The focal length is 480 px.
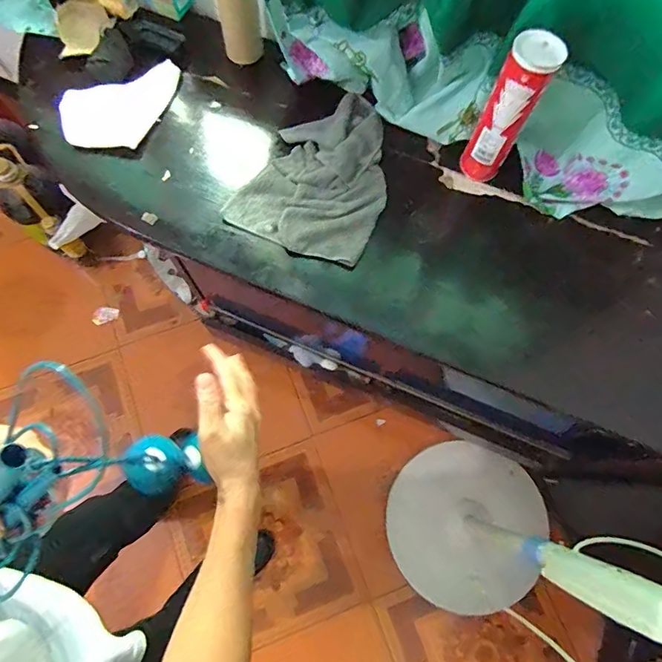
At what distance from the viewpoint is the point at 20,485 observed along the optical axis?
12.97 inches

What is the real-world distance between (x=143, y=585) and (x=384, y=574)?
2.008ft

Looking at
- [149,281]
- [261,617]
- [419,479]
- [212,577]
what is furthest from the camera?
[149,281]

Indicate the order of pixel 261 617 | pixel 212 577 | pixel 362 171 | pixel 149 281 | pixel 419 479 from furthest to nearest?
pixel 149 281 > pixel 419 479 > pixel 261 617 > pixel 362 171 > pixel 212 577

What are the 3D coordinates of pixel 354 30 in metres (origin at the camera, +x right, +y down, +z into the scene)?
(0.035, -0.450, 0.713)

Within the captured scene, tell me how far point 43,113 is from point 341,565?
1.142 meters

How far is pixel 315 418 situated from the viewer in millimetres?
1292

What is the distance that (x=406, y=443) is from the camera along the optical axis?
4.187ft

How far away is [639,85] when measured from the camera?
0.632 meters

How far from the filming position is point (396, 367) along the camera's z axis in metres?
1.097

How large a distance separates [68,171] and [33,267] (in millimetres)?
727

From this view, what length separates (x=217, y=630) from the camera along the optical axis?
0.392 meters

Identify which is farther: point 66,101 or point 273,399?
point 273,399

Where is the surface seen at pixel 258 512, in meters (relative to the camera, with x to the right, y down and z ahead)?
(-0.183, 0.458, 1.201)

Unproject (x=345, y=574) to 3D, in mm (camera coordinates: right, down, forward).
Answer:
(35, 595, 1164)

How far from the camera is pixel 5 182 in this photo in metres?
1.136

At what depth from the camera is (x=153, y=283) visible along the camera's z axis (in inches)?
54.82

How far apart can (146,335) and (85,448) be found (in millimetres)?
337

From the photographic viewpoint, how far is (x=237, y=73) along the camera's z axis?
3.004 ft

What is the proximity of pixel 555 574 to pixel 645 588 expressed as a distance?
0.603 feet

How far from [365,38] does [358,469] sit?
3.209 feet

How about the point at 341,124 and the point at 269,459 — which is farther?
the point at 269,459

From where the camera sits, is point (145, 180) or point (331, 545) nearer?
point (145, 180)
